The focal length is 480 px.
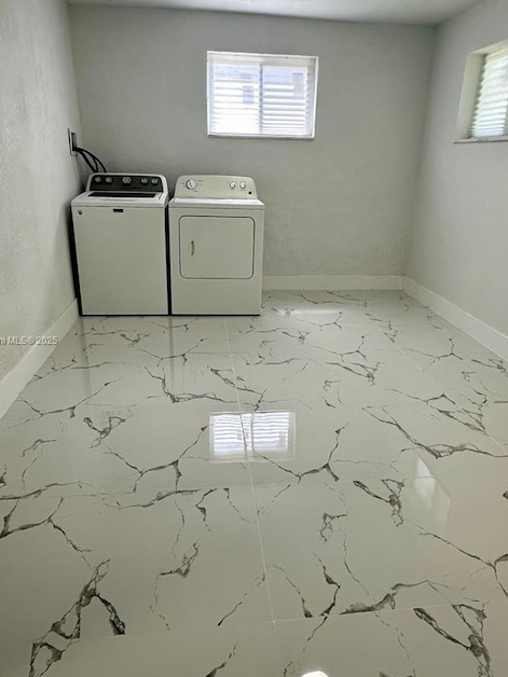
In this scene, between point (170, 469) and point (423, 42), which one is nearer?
point (170, 469)

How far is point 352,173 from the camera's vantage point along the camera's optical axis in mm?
3988

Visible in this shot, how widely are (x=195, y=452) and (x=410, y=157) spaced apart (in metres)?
3.26

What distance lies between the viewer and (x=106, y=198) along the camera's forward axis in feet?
11.0

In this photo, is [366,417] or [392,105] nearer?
[366,417]

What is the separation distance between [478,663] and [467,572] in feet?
0.93

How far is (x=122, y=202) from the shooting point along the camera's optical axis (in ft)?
10.6

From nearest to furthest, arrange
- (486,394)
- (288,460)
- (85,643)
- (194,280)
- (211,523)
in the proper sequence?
(85,643), (211,523), (288,460), (486,394), (194,280)

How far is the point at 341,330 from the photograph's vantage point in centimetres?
336

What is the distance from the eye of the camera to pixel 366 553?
1.50 metres

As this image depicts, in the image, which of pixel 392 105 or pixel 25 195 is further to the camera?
pixel 392 105

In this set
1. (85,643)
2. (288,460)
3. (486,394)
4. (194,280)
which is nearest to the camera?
(85,643)

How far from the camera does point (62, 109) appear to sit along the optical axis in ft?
10.5

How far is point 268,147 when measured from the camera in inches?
152

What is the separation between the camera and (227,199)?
368 cm

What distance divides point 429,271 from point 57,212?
2.83m

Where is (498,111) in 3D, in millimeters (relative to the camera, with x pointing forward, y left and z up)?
(3100, -1609, 1490)

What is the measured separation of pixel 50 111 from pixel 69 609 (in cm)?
280

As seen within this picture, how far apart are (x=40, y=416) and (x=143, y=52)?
280 centimetres

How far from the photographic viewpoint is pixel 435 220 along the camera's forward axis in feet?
12.4

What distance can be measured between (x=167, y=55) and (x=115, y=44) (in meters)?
0.37

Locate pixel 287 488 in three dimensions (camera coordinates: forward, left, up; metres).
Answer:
(1.78, -0.13, -0.56)

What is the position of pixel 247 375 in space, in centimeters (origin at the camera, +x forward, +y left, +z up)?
(265, 3, -21)
